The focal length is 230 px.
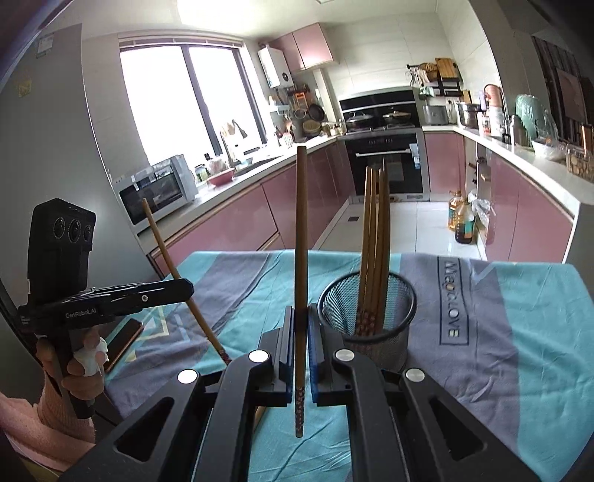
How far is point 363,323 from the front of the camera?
0.212 meters

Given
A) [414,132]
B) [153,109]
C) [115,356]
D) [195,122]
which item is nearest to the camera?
[115,356]

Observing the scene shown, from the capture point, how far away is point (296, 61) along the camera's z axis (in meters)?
1.952

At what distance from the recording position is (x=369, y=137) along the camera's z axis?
78.27 inches

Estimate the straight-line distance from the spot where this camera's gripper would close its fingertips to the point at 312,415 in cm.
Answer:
14.8

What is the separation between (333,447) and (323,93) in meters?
3.065

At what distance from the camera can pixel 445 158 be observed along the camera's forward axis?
1730 millimetres

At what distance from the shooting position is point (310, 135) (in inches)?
98.89

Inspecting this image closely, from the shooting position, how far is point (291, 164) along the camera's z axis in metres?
1.493

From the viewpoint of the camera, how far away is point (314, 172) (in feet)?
5.820

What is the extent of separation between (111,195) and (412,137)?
2295mm

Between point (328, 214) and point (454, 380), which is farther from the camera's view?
point (328, 214)

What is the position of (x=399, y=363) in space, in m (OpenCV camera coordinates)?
(0.101, 0.108, 0.196)

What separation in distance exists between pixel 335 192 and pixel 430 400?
7.344 feet

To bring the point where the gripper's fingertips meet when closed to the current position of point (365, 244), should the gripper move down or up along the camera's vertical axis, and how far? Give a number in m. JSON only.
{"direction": "up", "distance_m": 0.049}

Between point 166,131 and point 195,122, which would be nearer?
point 166,131

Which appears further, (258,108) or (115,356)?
(258,108)

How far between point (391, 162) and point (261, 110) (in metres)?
1.484

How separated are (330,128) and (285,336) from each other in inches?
110.13

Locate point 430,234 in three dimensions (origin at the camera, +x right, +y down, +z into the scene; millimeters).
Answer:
(1073, -179, 1627)

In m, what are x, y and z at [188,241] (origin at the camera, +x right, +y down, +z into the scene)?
(-0.441, -0.058, 0.832)

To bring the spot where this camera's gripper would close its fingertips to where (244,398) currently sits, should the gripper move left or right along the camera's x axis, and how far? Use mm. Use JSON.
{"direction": "left", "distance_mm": 17}

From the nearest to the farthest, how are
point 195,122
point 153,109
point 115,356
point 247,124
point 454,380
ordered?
point 454,380 < point 115,356 < point 153,109 < point 195,122 < point 247,124

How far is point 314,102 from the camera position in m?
2.407

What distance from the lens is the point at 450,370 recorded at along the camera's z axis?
0.603 feet

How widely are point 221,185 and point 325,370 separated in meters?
1.257

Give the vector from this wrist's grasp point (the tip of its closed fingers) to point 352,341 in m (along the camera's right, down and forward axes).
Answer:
(0.039, 0.028, 0.032)
